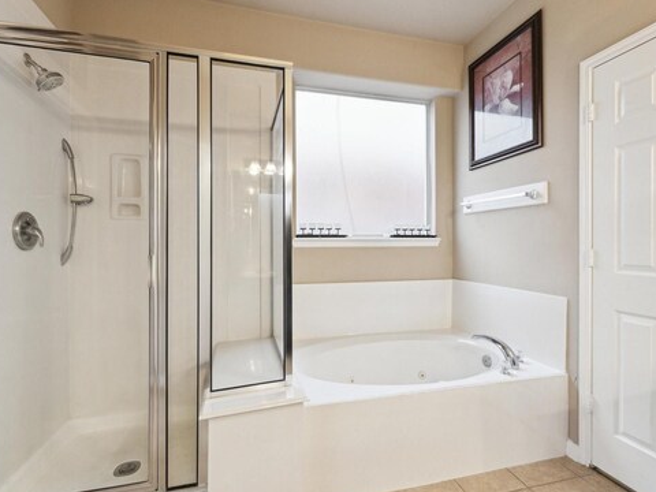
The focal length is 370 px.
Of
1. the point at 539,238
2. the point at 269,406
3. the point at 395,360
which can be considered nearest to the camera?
the point at 269,406

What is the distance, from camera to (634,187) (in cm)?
159

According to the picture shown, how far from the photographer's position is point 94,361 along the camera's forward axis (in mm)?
2029

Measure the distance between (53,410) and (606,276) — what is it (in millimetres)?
2776

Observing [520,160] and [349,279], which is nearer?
[520,160]

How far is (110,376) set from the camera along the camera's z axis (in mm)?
2036

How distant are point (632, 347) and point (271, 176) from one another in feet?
5.95

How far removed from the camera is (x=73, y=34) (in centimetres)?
142

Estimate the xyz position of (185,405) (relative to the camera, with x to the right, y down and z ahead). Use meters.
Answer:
(-0.65, 0.73, 1.70)

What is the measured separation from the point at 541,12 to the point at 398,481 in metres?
2.57

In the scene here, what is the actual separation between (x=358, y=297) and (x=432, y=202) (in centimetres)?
96

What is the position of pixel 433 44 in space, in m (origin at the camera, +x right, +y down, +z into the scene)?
(0.78, -1.48, 2.71)

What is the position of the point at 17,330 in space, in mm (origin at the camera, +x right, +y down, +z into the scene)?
(-1370, 371, 1643)

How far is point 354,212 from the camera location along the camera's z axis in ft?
9.18

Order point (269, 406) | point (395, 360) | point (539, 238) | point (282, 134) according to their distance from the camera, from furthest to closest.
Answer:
point (395, 360), point (539, 238), point (282, 134), point (269, 406)

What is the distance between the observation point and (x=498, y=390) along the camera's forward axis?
5.90ft

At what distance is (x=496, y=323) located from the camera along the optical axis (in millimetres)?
2386

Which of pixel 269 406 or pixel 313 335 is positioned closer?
pixel 269 406

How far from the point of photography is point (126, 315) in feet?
6.80

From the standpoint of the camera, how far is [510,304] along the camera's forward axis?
228 centimetres

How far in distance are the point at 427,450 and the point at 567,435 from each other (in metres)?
0.82

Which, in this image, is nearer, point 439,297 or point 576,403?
point 576,403

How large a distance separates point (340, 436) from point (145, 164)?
1.58 metres
